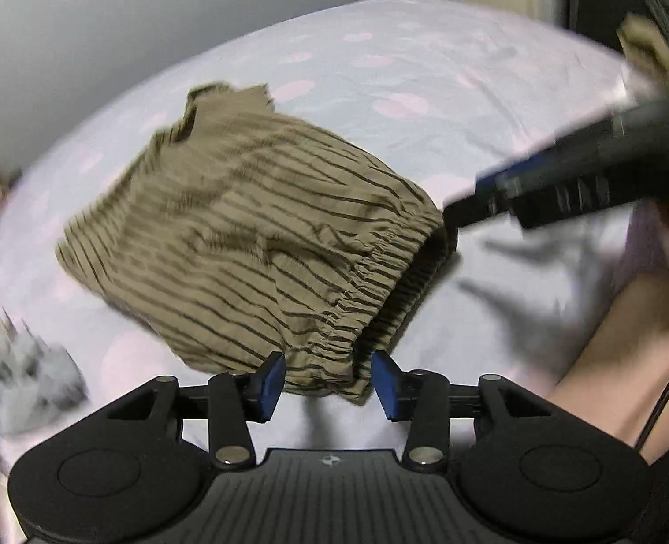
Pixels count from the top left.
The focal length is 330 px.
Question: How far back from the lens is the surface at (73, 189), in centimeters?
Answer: 43 centimeters

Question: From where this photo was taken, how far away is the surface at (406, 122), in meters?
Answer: 0.33 meters

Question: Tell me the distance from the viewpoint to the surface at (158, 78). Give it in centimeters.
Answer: 74 centimeters

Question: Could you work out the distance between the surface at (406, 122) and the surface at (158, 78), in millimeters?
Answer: 847 millimeters

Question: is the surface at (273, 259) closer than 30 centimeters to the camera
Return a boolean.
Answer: true

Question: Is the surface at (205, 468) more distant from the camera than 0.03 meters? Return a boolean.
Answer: true

